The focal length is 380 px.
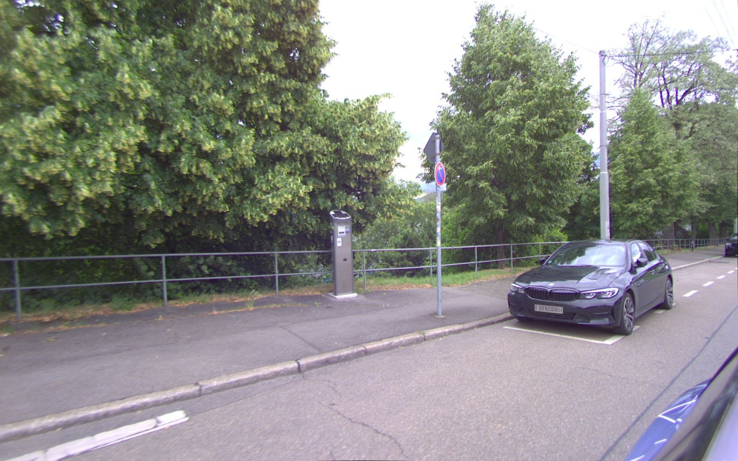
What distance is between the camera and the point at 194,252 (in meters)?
8.19

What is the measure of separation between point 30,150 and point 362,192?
19.2 feet

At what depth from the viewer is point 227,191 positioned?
721 centimetres

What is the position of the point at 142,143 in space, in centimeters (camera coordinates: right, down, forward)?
(-376, -135, 647)

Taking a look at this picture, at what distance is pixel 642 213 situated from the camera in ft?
70.8

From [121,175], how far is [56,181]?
1449 mm

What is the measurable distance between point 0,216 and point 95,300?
7.58ft

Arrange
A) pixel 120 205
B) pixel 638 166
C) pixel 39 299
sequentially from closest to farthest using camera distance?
1. pixel 120 205
2. pixel 39 299
3. pixel 638 166

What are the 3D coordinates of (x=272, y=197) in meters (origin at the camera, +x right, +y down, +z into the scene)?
(-1.63, -0.50, 6.79)

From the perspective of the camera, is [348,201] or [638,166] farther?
[638,166]

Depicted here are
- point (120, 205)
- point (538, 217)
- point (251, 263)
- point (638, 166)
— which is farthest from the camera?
point (638, 166)

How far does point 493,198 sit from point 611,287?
20.0ft

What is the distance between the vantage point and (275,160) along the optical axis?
7.71 m

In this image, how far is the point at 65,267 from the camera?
292 inches

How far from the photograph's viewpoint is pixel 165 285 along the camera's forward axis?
692 centimetres

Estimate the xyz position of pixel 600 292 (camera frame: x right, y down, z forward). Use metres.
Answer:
(3.60, 0.97, 5.81)

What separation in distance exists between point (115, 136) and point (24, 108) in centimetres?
118

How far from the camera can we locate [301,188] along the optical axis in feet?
23.2

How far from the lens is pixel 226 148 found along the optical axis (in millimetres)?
6900

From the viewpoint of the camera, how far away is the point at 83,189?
486cm

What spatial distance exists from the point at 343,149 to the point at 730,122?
28.8 meters

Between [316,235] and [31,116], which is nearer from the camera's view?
[31,116]

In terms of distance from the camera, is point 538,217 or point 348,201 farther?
point 538,217
